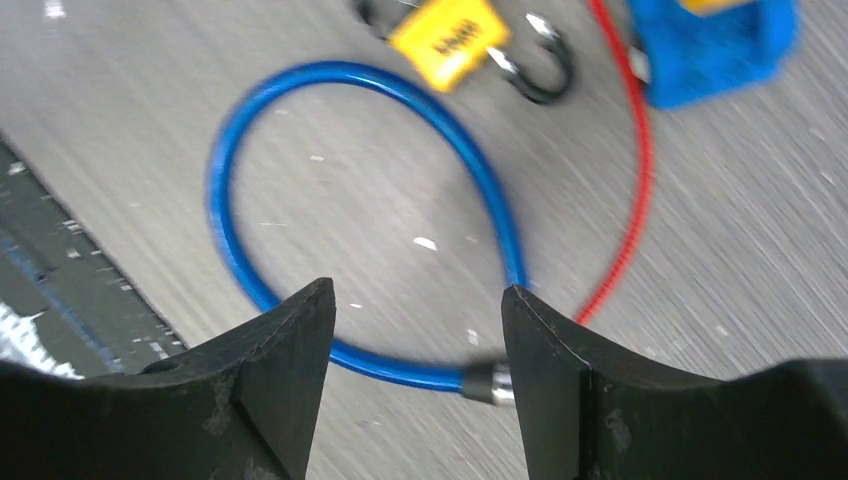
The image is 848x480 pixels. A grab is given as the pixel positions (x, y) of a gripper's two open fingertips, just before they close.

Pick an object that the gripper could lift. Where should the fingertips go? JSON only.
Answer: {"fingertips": [[390, 399], [520, 367]]}

